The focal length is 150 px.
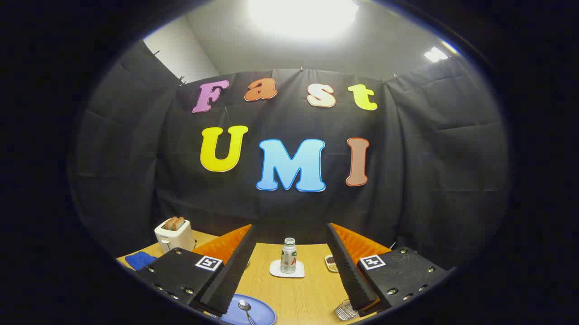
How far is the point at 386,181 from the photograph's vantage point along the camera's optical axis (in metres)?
0.696

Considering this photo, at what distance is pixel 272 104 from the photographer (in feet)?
2.490

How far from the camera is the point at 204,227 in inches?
30.05

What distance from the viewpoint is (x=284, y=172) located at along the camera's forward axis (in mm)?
742

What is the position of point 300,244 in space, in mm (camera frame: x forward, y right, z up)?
(731, 42, -494)

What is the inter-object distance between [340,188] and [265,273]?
1.939ft

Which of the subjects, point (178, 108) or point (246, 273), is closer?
point (246, 273)

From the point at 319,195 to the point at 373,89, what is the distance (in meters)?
0.860

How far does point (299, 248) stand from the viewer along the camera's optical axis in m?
0.685

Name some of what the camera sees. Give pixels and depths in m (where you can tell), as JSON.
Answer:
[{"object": "blue cloth", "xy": [139, 260]}, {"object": "white toaster", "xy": [173, 233]}, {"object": "metal spoon", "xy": [245, 309]}, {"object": "small dish", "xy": [332, 263]}, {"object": "wire cutlery holder", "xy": [346, 310]}, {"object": "white coaster", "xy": [300, 273], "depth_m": 0.443}]

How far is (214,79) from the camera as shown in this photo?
0.784 m

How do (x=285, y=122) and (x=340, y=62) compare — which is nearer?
(x=285, y=122)

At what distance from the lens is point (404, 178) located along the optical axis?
688 millimetres

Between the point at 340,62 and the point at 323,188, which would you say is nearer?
the point at 323,188

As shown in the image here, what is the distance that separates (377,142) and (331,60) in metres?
1.478

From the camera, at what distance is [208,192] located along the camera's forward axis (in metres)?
0.762

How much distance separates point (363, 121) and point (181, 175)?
119.2cm

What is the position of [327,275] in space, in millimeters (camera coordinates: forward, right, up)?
(424, 138, -484)
